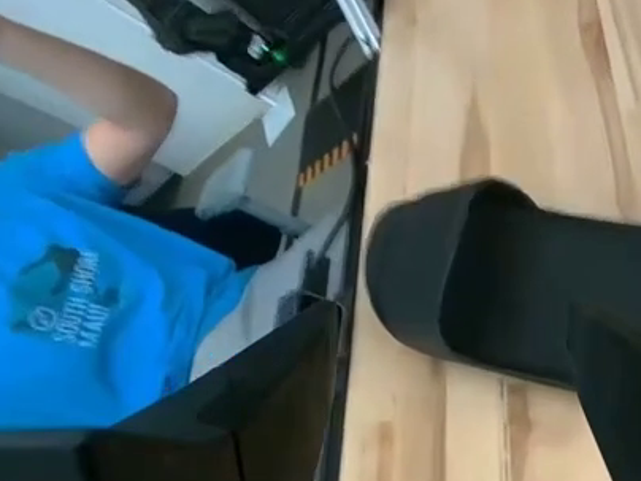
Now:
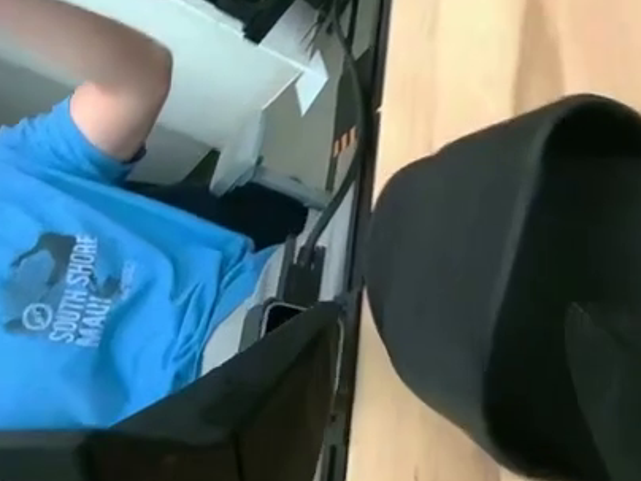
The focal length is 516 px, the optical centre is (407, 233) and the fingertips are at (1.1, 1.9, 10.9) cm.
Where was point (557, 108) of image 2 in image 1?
[476, 186]
